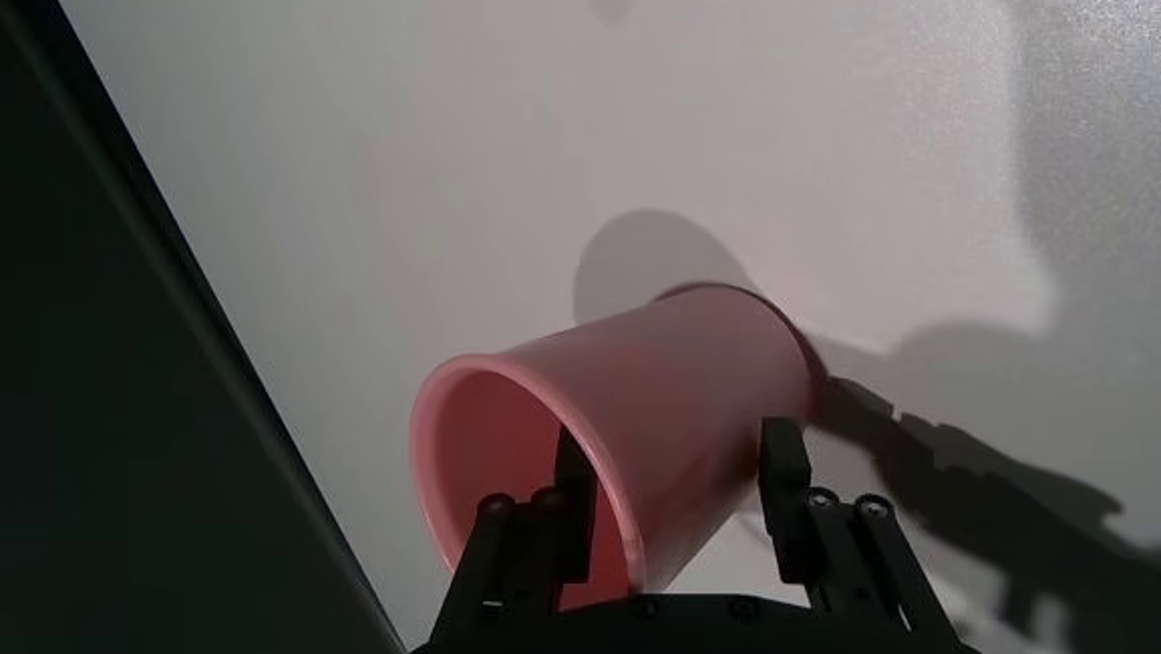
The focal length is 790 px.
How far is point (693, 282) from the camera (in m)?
0.228
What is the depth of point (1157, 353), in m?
0.160
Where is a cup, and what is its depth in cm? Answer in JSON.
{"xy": [644, 395], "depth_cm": 15.7}
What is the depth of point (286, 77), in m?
0.332
